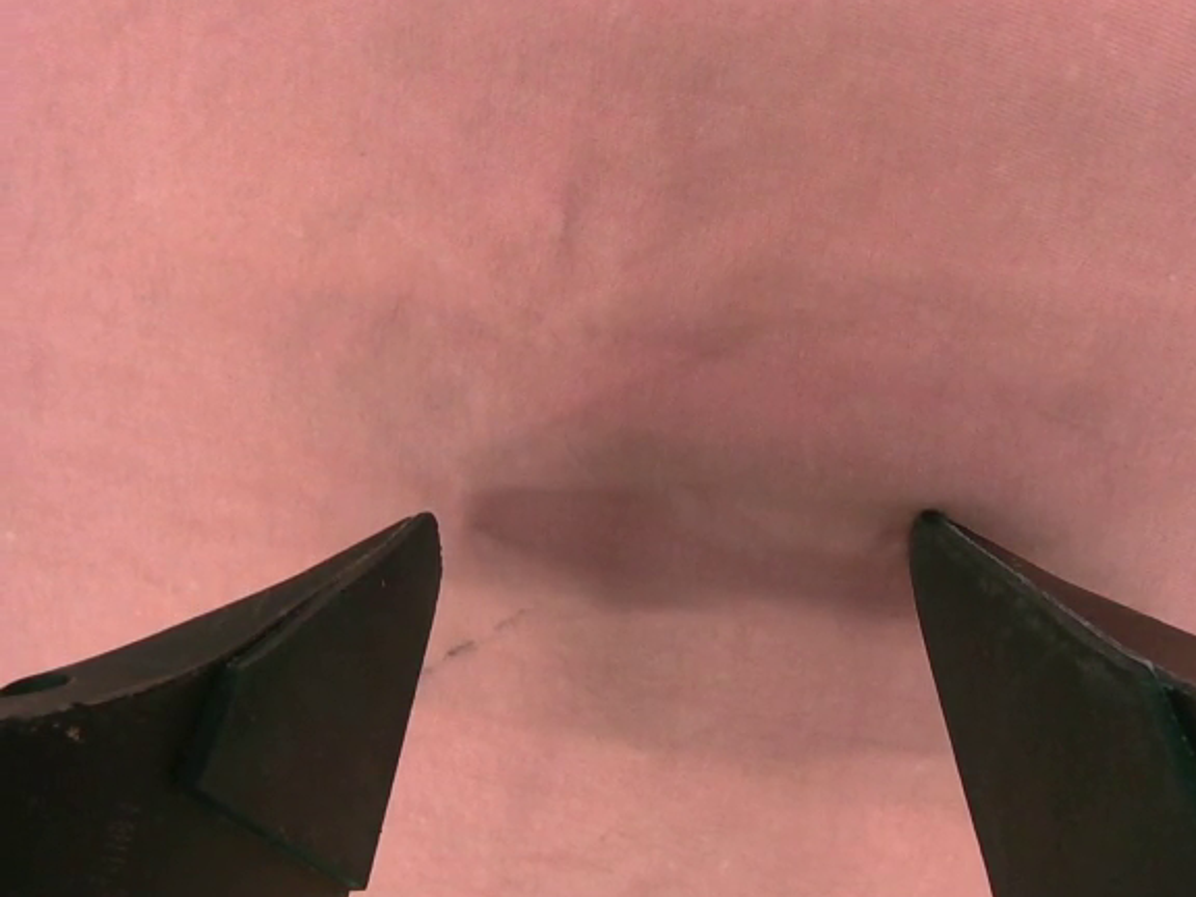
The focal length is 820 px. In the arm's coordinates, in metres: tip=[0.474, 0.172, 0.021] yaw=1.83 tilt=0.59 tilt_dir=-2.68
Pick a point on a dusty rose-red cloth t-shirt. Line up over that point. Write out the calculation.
Dusty rose-red cloth t-shirt: at (667, 258)
Where the gripper would land: (679, 519)
Gap right in the image: about -0.001 m
Gap up in the image: about 0.049 m
Image right, in the arm's axes = (cos(yaw), sin(yaw)) = (cos(1.83), sin(1.83)) = (-0.256, 0.967)
Image up, in the arm's axes = (-sin(yaw), cos(yaw)) = (-0.967, -0.256)
Move = gap right * image right + gap up * image up = -0.001 * (-0.256, 0.967) + 0.049 * (-0.967, -0.256) = (-0.047, -0.014) m
Target = tip + move = (0.474, 0.172) + (-0.047, -0.014) = (0.427, 0.158) m
Length of the move = sqrt((-0.047)^2 + (-0.014)^2) = 0.049 m
Already lined up (within 0.02 m)? 0.049 >= 0.02, so no
